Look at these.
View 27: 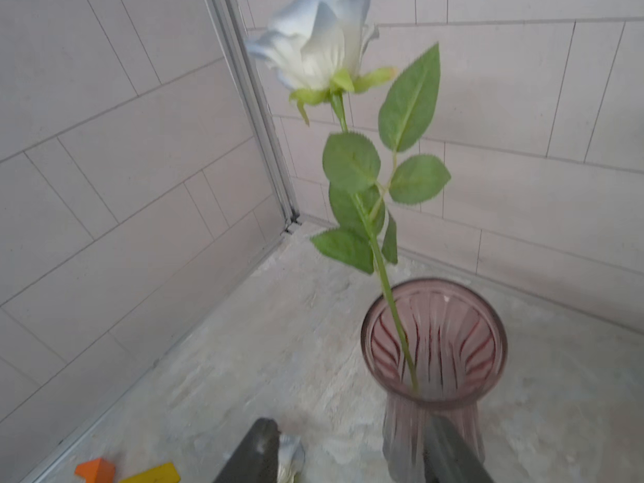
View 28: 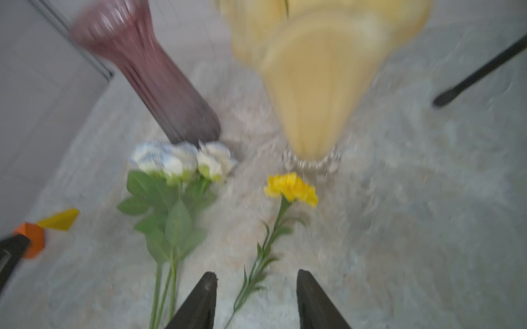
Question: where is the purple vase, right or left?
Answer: left

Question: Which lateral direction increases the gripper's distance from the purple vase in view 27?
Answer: left

